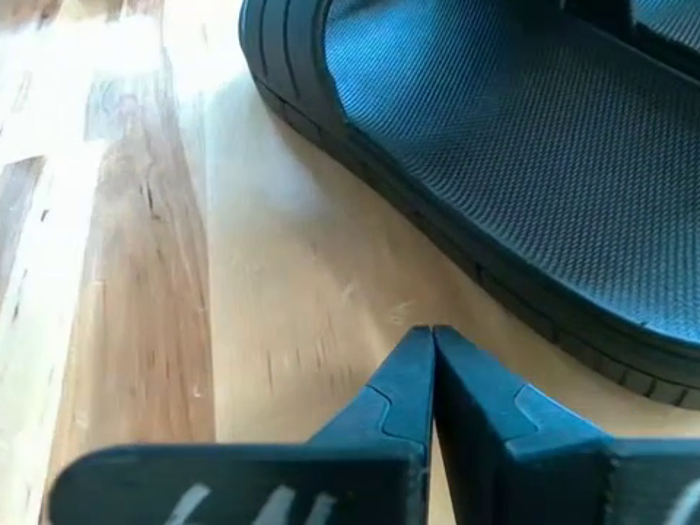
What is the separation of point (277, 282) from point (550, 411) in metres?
0.10

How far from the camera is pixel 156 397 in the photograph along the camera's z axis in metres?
0.13

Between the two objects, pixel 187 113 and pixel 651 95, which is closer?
pixel 651 95

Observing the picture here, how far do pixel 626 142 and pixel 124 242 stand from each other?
0.16m

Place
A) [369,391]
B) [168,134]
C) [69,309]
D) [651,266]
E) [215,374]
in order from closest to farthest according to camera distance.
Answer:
[369,391]
[651,266]
[215,374]
[69,309]
[168,134]

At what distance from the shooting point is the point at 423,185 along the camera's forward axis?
0.13m

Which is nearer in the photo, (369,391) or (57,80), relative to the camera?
(369,391)

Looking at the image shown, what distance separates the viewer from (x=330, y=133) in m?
0.15

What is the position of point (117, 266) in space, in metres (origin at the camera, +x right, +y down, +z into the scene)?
(-0.076, 0.001, 0.163)

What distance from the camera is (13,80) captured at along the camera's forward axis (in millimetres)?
254

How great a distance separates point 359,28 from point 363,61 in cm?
2.1

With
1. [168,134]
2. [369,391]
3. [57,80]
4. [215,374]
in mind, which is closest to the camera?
[369,391]

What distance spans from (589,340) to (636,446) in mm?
73

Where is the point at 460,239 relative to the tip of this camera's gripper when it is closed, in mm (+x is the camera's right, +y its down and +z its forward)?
(9, -25, 16)

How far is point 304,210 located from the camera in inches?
6.38

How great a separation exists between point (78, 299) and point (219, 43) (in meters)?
0.15

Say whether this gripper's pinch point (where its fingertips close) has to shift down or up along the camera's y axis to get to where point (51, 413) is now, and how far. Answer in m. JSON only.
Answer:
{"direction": "down", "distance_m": 0.022}

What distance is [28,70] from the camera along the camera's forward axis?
25.9 cm

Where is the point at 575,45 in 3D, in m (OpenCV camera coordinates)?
(0.075, -0.072, 0.151)

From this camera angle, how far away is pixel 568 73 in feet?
0.48

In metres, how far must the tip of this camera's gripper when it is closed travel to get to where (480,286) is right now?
0.03

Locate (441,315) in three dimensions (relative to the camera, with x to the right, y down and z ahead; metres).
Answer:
(0.025, 0.015, 0.128)

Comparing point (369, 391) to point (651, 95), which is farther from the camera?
point (651, 95)

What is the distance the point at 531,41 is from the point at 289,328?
125mm

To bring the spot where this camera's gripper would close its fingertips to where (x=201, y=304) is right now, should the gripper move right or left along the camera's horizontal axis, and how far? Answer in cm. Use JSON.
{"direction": "left", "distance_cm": 6.4}

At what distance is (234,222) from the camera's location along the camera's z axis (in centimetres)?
16.5

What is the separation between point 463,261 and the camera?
131 millimetres
